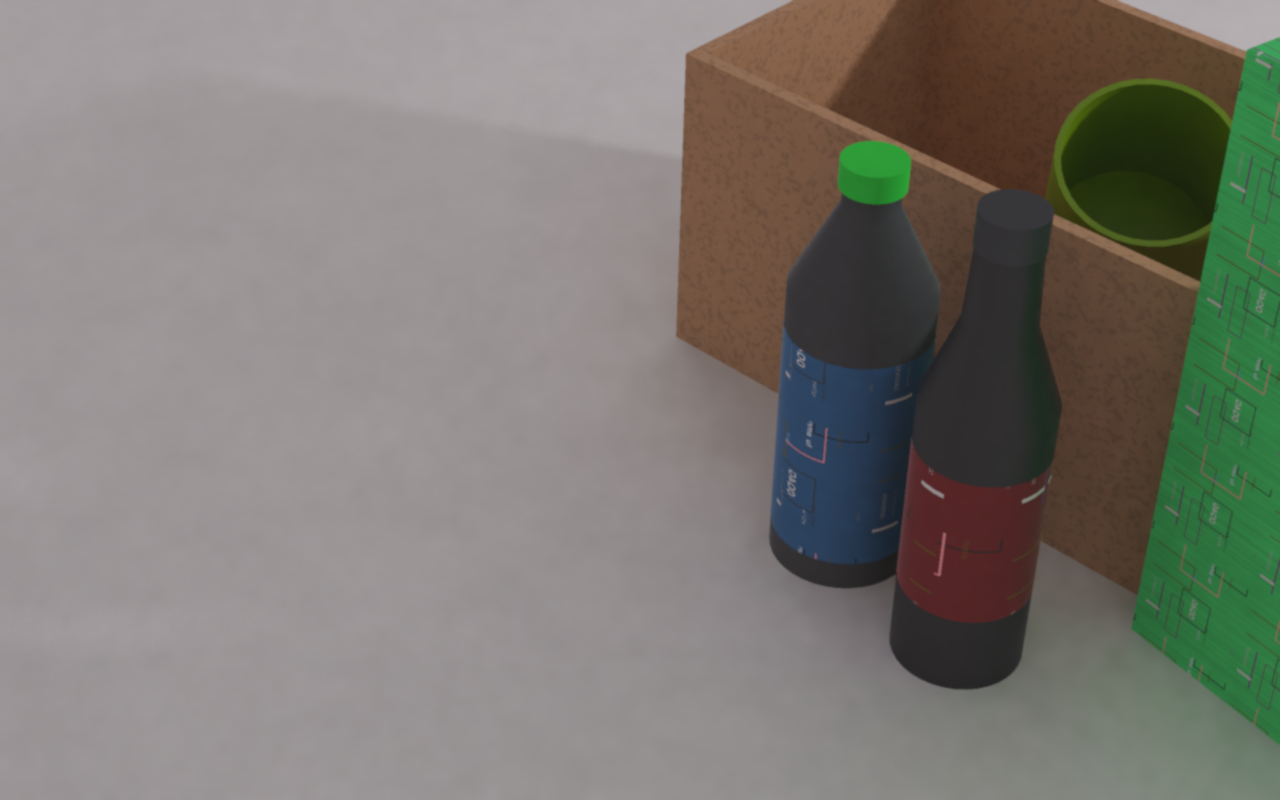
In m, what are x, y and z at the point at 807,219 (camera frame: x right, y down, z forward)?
(0.081, -0.088, 1.110)

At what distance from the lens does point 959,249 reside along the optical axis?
41.23 inches

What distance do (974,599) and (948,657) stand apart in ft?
0.118

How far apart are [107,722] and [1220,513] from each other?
19.03 inches

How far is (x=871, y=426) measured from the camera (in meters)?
1.006

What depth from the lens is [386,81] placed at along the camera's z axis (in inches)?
56.61

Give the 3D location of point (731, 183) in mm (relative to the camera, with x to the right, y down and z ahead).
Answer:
(45, -108, 1138)

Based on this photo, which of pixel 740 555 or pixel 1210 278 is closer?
pixel 1210 278

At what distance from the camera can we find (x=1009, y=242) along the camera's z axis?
88.8 centimetres

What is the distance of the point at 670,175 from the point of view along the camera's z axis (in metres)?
1.354

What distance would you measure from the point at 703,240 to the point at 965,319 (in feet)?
0.897

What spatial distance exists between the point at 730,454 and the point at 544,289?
0.174 metres

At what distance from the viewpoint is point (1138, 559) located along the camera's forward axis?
1.053 metres

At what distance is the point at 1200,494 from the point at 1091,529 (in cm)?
9.9

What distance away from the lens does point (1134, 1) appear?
1545 mm

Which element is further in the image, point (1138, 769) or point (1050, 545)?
point (1050, 545)

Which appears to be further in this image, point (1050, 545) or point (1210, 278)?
point (1050, 545)

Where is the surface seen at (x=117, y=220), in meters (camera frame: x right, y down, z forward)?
(-0.298, -0.102, 1.303)

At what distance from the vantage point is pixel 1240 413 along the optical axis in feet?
3.070

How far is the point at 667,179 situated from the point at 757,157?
0.238 metres

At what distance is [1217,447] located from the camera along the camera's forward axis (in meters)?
0.954
